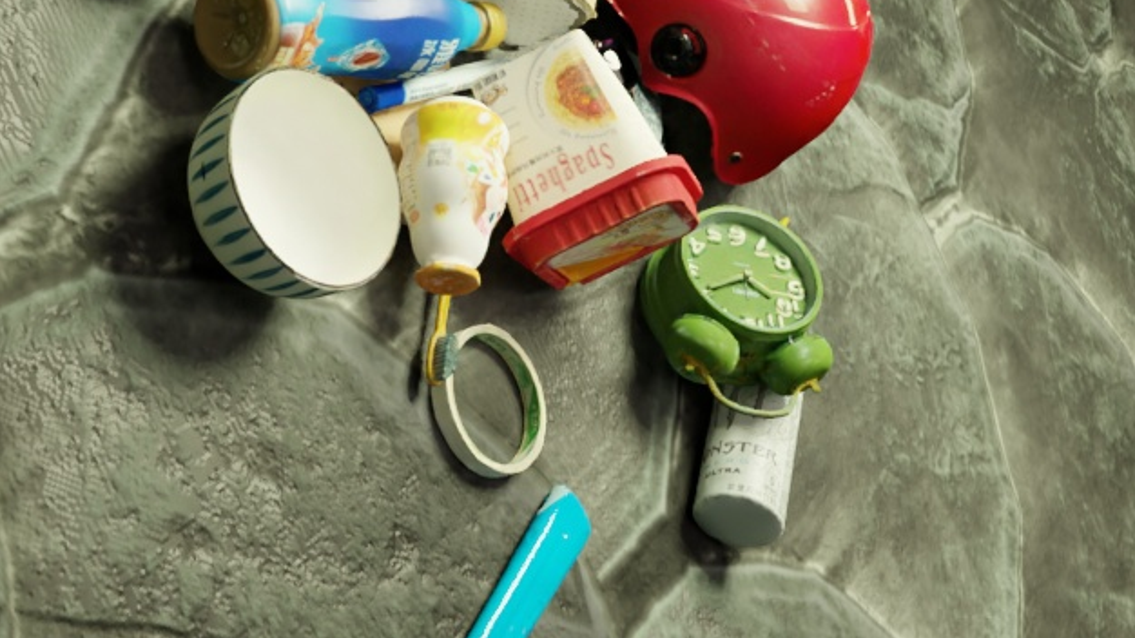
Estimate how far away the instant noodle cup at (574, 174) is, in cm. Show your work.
Opposite edges: (508, 61), (630, 263)
True size ≈ 14.3 cm
Apparent size = √((630 - 508)² + (263 - 61)²) = 236 px
Focal length ≈ 1660 px
Distance = focal length × true size / apparent size = 1660 × 14.3 / 236 = 100.6 cm
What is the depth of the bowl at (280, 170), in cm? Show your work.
Opposite edges: (293, 69), (293, 298)
True size ≈ 11.6 cm
Apparent size = 298 - 69 = 229 px
Distance = focal length × true size / apparent size = 1660 × 11.6 / 229 = 84.1 cm
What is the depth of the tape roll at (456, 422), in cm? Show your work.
Opposite edges: (488, 324), (488, 479)
True size ≈ 8.8 cm
Apparent size = 479 - 324 = 155 px
Distance = focal length × true size / apparent size = 1660 × 8.8 / 155 = 94.2 cm
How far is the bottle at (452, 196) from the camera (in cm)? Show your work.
Opposite edges: (455, 97), (451, 296)
True size ≈ 11.2 cm
Apparent size = √((455 - 451)² + (296 - 97)²) = 199 px
Distance = focal length × true size / apparent size = 1660 × 11.2 / 199 = 93.4 cm
